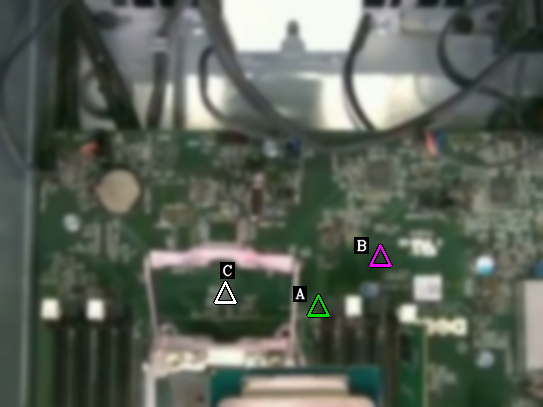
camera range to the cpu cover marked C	27.6 cm
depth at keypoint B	27.8 cm
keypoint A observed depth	27.5 cm
